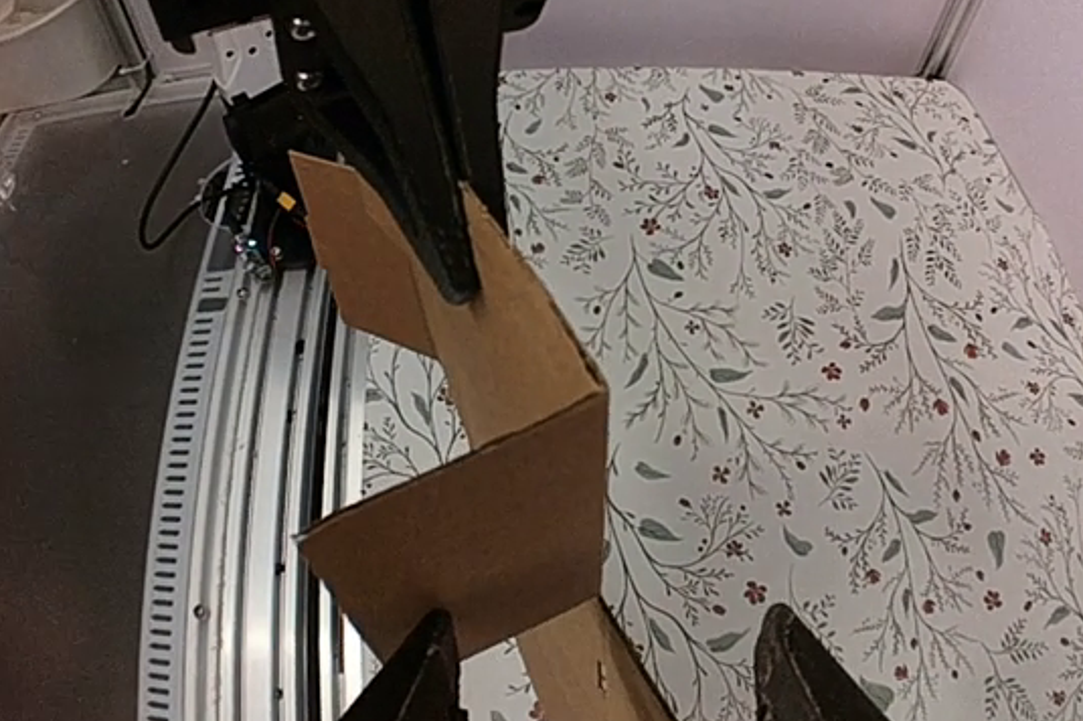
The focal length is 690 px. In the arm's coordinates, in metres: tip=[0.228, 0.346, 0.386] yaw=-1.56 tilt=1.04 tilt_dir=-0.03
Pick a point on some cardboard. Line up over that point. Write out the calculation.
Cardboard: pixel (494, 537)
Where the gripper would land: (566, 694)
Offset right in the picture ≈ -0.017 m
Offset up in the picture ≈ 0.015 m
Picture right, in the arm's axes = (cos(yaw), sin(yaw)) = (cos(-1.56), sin(-1.56)) = (0.011, -1.000)
Picture up, in the arm's axes = (-sin(yaw), cos(yaw)) = (1.000, 0.011)
Move = offset right × picture right + offset up × picture up = -0.017 × (0.011, -1.000) + 0.015 × (1.000, 0.011) = (0.015, 0.017) m
New position = tip + move = (0.228, 0.346) + (0.015, 0.017) = (0.243, 0.363) m
Length of the move = √(0.015² + 0.017²) = 0.023 m
Lined up before the move (within 0.02 m)? 0.023 ≥ 0.02, so no
